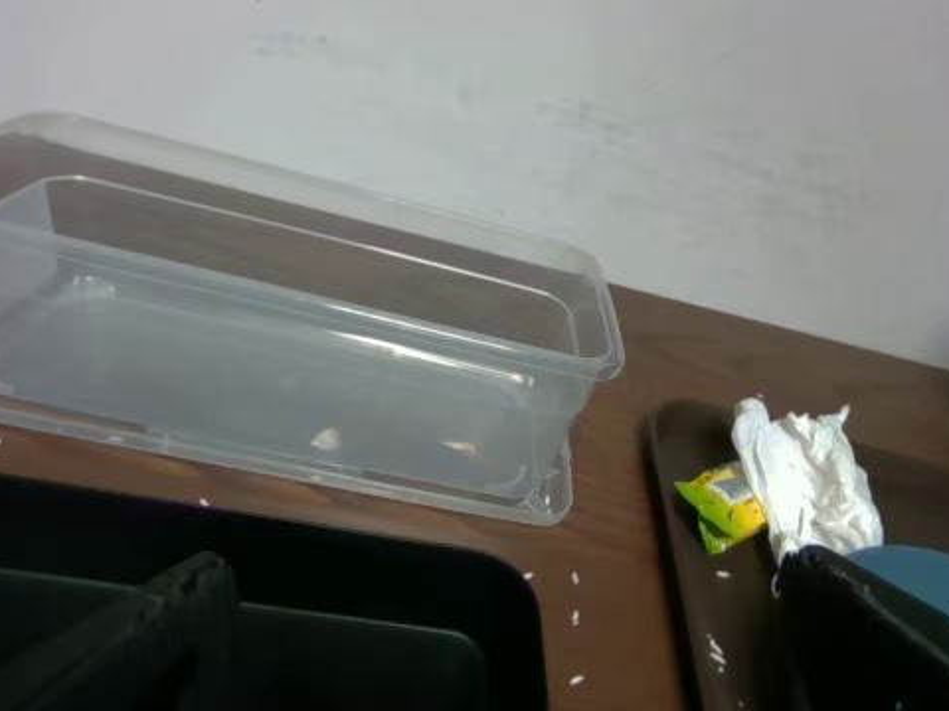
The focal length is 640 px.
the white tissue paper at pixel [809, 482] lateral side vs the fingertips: right
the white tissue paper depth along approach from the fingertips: 22.0 cm
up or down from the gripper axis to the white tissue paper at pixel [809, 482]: down
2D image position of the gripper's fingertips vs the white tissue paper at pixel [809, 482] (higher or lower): lower
